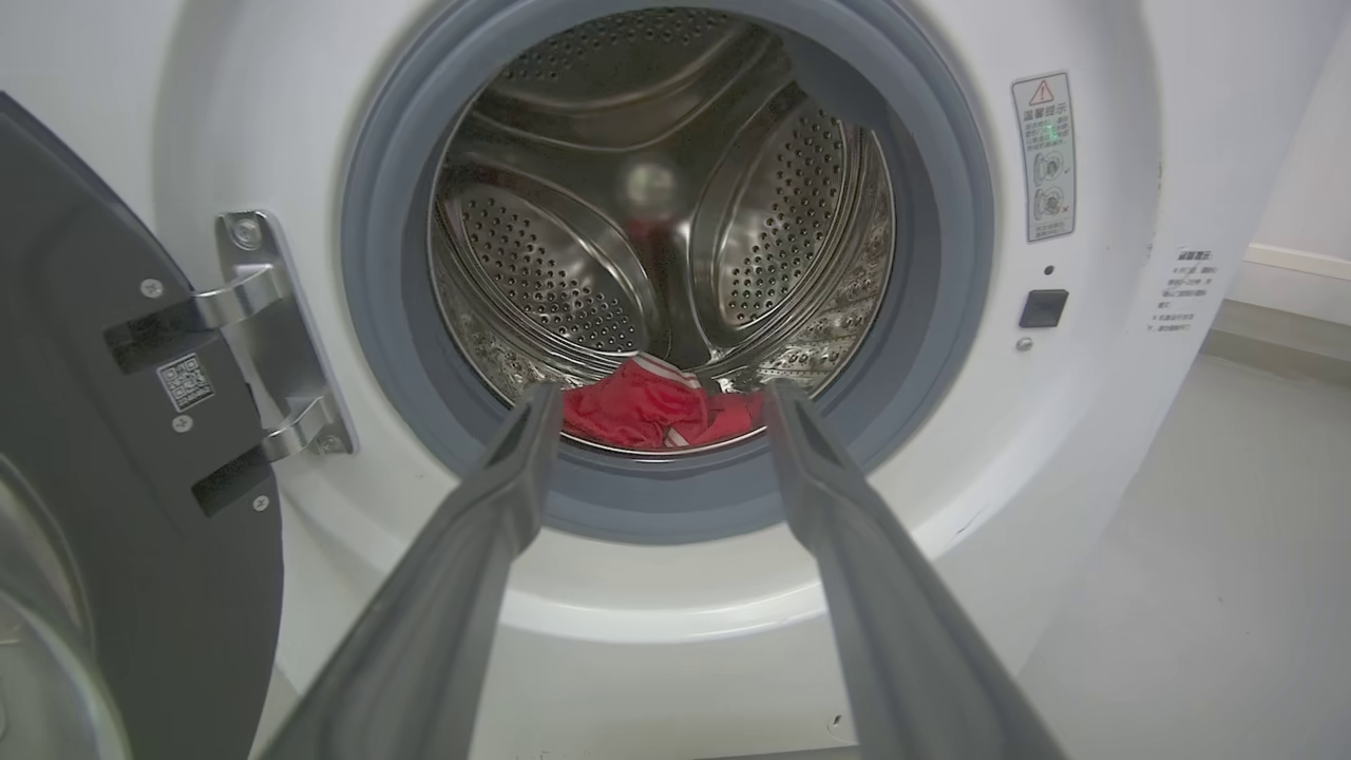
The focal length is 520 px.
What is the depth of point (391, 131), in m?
0.23
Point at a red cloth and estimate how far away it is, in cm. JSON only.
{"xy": [645, 410], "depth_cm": 49.7}
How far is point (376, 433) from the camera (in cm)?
30.7
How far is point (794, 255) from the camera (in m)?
0.66
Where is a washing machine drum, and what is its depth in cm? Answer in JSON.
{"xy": [672, 202], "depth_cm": 62.2}
